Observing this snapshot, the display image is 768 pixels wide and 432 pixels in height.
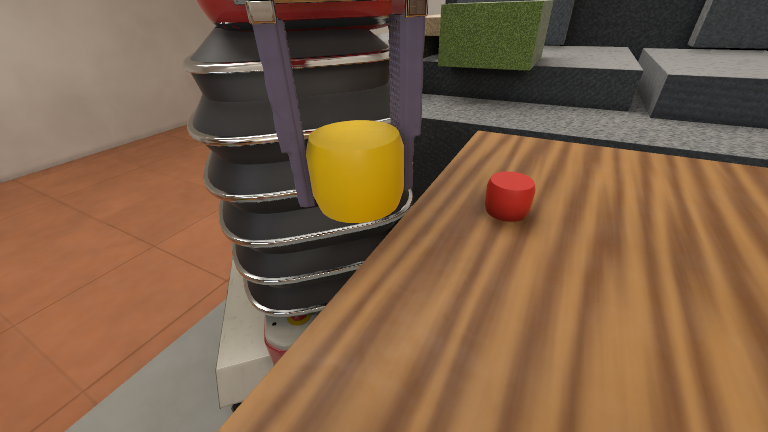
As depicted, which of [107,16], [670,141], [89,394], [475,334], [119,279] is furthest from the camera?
[107,16]

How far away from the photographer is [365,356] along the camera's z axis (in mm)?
300

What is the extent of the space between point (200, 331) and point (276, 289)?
422 mm

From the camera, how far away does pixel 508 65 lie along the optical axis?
1.010 metres

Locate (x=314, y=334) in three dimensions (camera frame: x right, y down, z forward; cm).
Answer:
(-7.0, 11.9, 32.2)

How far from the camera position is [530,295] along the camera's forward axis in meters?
0.356

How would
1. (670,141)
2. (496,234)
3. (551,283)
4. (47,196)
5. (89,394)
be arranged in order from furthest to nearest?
(47,196) → (670,141) → (89,394) → (496,234) → (551,283)

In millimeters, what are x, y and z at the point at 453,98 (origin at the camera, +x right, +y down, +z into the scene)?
(263, -444, 1213)

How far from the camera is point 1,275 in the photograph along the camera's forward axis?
3.560 feet

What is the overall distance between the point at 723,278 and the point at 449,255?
1.014ft

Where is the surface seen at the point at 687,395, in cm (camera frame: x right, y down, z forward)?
(24.8, 14.7, 26.2)

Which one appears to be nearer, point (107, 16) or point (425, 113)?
point (425, 113)

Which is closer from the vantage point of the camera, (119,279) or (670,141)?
(670,141)

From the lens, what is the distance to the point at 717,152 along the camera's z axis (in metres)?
0.730

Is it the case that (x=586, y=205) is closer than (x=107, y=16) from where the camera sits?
Yes

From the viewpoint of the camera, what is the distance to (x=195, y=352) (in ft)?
2.614

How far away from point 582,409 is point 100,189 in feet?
6.841

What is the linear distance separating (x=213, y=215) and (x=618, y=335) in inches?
55.99

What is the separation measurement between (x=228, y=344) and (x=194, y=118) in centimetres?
44.8

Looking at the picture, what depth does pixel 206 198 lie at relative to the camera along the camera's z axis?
148.7 cm

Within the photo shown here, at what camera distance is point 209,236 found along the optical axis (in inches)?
48.65

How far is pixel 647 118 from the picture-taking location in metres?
0.946

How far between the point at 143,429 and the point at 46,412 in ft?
0.843
